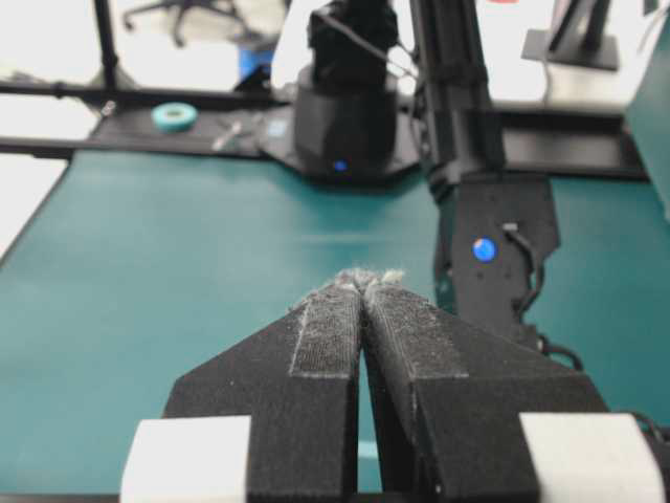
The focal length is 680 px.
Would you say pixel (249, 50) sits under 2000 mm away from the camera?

yes

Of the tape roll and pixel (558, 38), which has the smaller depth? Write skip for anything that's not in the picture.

the tape roll

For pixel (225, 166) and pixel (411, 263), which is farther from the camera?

pixel (225, 166)

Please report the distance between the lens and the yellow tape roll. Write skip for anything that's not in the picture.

skip

